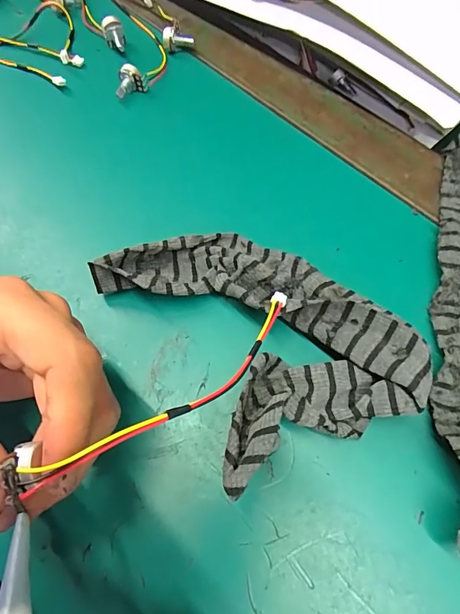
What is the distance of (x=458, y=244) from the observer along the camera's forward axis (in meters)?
0.240

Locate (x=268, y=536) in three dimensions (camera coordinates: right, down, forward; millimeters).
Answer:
(18, 107, 190)

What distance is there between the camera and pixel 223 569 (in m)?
0.185

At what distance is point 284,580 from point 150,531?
2.56 inches

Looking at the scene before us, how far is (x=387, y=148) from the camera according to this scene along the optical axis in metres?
0.284

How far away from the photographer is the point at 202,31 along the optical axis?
344 mm

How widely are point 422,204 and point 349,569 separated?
0.213 metres

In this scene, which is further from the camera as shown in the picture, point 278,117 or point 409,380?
point 278,117

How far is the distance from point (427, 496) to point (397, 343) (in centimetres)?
7.4

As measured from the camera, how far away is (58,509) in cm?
19.7

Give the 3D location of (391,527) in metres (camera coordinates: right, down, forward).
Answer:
(0.076, 0.104, 0.192)

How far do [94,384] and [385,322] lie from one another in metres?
0.138

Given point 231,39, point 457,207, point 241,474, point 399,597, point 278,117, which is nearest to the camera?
point 241,474

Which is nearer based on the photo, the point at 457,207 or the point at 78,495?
the point at 78,495

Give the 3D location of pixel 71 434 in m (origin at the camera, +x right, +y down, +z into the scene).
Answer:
(-0.052, 0.042, 0.135)

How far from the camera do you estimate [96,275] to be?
0.223m

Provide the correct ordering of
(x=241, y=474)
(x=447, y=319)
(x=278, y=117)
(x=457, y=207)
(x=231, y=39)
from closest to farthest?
1. (x=241, y=474)
2. (x=447, y=319)
3. (x=457, y=207)
4. (x=278, y=117)
5. (x=231, y=39)

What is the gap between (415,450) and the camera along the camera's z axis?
203 mm

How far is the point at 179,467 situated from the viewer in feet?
0.667

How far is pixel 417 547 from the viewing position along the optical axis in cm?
18.7

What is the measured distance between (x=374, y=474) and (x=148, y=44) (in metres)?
0.357

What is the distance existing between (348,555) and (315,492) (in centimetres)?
2.9

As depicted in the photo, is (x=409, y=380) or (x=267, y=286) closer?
(x=409, y=380)
